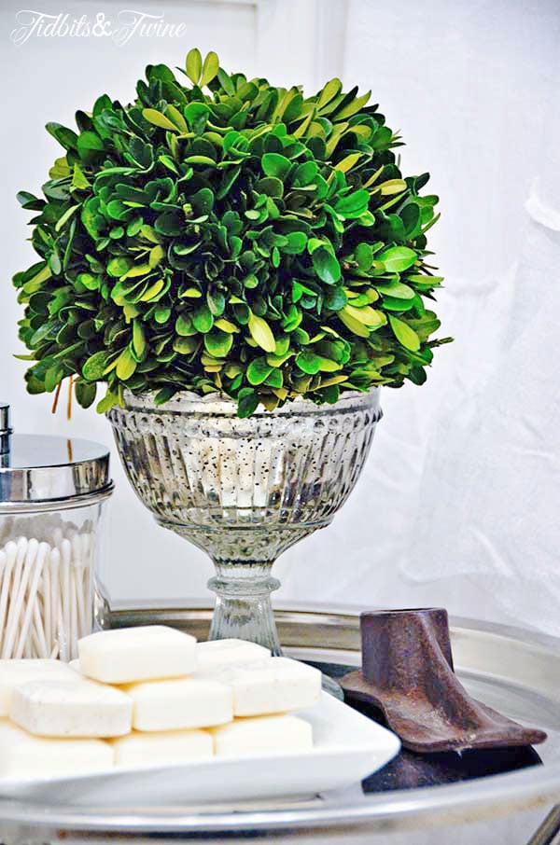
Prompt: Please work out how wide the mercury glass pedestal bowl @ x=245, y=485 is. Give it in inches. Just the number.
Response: 5.5

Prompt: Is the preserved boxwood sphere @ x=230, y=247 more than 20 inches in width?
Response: no

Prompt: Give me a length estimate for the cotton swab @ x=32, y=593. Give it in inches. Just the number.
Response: 2.7

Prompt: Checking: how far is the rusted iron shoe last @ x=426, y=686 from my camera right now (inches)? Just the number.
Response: 38.3

